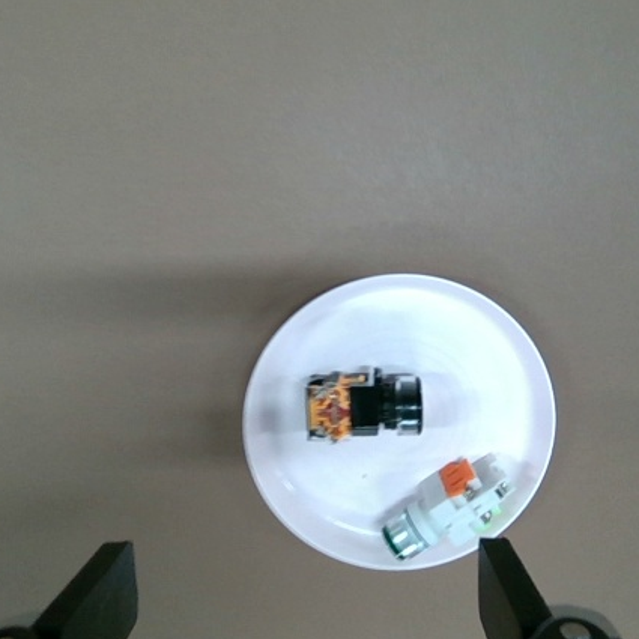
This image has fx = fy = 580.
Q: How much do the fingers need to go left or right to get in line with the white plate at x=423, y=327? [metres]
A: right by 0.059m
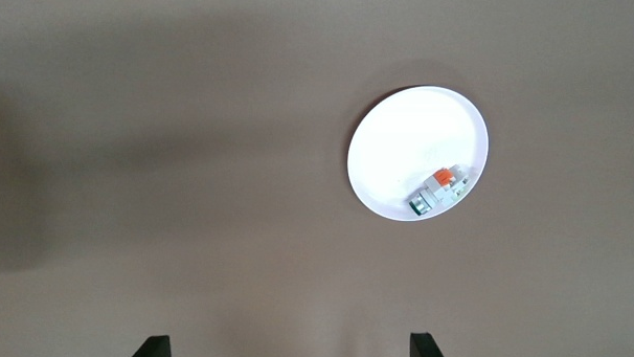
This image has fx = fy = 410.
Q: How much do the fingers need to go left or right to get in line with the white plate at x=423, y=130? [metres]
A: right by 0.150m
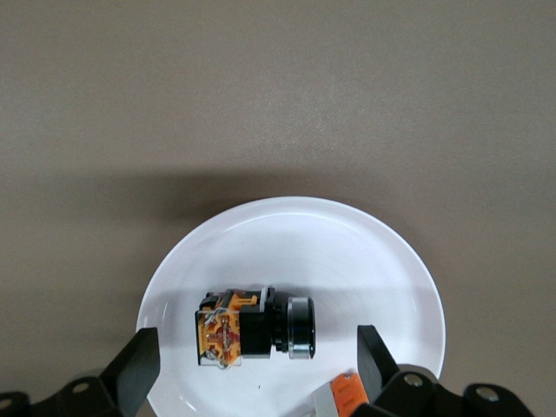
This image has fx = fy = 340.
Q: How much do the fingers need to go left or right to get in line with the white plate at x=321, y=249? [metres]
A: right by 0.037m
